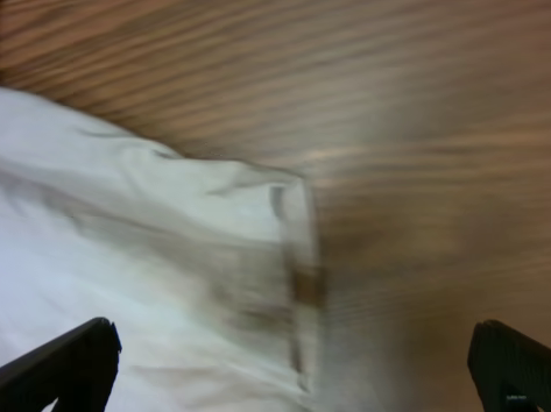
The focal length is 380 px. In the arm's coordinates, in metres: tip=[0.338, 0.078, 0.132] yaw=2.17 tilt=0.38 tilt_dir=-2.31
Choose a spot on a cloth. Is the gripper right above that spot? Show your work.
Cloth: pixel (89, 226)
Spot straight below the gripper: (314, 243)
Offset right in the picture: about -0.146 m
Offset up in the picture: about 0.008 m
Picture right, in the arm's axes = (cos(yaw), sin(yaw)) = (cos(2.17), sin(2.17)) = (-0.564, 0.826)
Picture up, in the arm's axes = (-sin(yaw), cos(yaw)) = (-0.826, -0.564)
Move = offset right * picture right + offset up * picture up = -0.146 * (-0.564, 0.826) + 0.008 * (-0.826, -0.564) = (0.076, -0.125) m
Goal = tip + move = (0.338, 0.078) + (0.076, -0.125) = (0.414, -0.047) m
Distance to move = sqrt(0.076^2 + (-0.125)^2) = 0.146 m
Lined up (within 0.02 m)? 0.146 >= 0.02, so no
